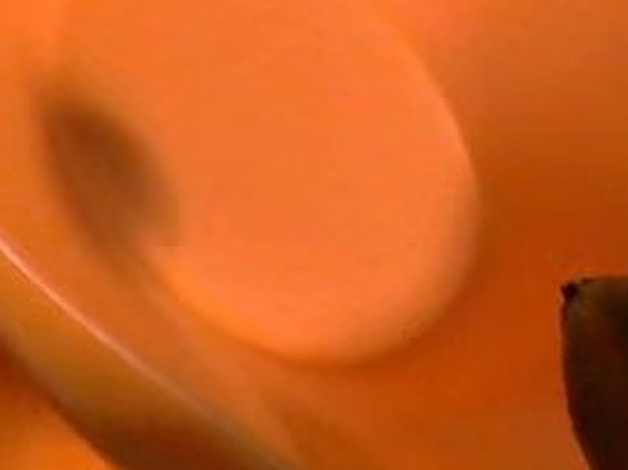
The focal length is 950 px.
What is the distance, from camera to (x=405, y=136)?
0.192 meters

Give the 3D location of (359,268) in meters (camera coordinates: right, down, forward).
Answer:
(0.008, 0.006, 0.173)

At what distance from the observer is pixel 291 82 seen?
17.9 centimetres

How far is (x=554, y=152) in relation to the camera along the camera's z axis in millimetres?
200

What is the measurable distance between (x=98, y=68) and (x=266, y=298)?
4.7 centimetres

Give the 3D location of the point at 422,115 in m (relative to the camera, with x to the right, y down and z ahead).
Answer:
(0.022, -0.024, 0.197)

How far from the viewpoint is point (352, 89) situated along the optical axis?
188 mm

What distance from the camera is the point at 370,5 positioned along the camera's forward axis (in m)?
0.199

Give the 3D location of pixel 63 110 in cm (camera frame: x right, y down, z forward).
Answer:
(-3.9, -1.9, 14.4)

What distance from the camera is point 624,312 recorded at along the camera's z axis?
0.312 ft

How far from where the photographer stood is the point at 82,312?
68mm

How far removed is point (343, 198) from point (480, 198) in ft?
0.117

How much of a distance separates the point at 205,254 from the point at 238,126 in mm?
27

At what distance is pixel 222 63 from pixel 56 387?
4.30 inches

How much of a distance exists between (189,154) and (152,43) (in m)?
0.021

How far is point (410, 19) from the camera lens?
20.2 centimetres

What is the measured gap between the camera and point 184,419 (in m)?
0.068
